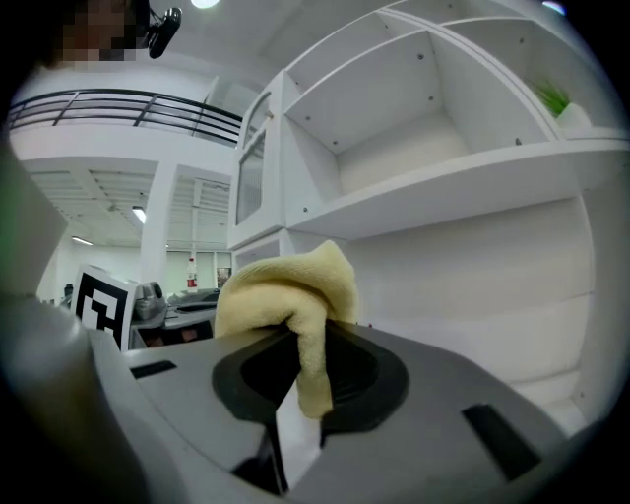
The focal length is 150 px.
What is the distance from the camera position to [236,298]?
0.085m

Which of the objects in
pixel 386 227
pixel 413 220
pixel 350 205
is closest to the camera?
pixel 350 205

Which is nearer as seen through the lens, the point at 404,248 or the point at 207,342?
the point at 207,342

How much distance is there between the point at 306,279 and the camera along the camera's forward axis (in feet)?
0.284

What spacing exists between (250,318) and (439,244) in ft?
1.351

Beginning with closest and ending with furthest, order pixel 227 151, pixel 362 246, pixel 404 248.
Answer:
1. pixel 404 248
2. pixel 362 246
3. pixel 227 151

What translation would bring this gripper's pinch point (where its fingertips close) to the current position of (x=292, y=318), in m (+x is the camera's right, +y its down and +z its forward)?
(-0.007, -0.010, -0.022)

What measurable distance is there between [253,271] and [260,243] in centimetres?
24.2

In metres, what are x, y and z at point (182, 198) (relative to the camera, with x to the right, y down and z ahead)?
(-2.218, -0.829, 1.900)

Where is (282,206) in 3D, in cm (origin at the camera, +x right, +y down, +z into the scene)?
(-6.3, -7.8, 26.4)

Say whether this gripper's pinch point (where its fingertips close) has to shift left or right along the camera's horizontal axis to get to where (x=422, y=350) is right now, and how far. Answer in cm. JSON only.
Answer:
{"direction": "right", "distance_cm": 5.3}

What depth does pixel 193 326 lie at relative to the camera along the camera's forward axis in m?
0.112

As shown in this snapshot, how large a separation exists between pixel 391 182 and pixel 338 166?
1.291ft

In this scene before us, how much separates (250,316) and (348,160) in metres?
0.523

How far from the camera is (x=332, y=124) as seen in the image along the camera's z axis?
349mm

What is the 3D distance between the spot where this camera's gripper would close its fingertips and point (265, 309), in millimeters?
38

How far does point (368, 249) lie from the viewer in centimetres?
43.3

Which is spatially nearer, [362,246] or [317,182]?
[317,182]

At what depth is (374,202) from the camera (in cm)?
17.8

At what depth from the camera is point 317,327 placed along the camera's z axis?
8.6cm

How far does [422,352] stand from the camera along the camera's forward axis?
4.7cm

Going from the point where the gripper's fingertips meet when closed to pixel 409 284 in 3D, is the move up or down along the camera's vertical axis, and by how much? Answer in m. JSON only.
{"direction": "down", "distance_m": 0.045}

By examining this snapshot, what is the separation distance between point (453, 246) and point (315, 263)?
1.249 feet

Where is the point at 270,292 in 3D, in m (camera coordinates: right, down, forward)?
(-0.028, 0.027, 0.087)

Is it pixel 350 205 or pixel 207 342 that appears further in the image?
pixel 350 205

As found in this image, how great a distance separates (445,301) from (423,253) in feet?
0.438

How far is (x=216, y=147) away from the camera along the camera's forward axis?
4.771 ft
